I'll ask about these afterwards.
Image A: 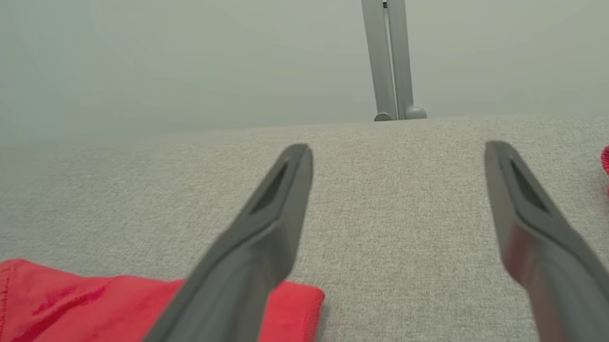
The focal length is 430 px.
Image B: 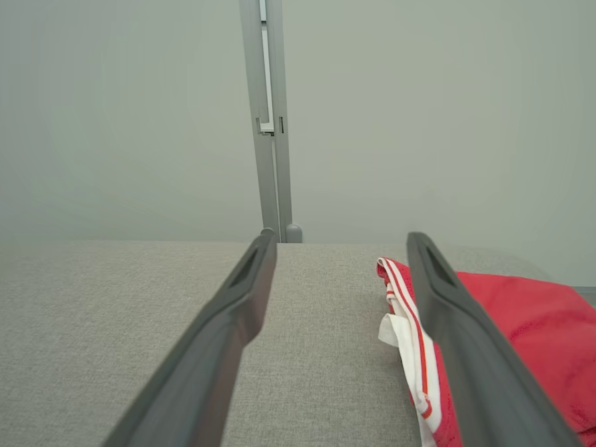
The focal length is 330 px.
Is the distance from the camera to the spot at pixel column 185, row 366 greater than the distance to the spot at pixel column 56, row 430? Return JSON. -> {"estimate": false}
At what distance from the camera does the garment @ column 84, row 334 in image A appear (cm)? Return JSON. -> {"estimate_cm": 26.9}
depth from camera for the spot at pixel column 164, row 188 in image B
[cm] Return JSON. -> {"estimate_cm": 80.9}
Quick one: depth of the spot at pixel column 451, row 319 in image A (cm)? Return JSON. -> {"estimate_cm": 24.9}
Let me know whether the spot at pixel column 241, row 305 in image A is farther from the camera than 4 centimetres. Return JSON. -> {"estimate": true}
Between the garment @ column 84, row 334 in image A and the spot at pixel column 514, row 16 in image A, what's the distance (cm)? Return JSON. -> {"estimate_cm": 71.8}
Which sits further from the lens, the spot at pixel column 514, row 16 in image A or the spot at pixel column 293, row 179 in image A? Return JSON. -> {"estimate": "spot at pixel column 514, row 16 in image A"}
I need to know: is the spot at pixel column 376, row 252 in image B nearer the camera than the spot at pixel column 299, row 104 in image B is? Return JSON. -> {"estimate": true}
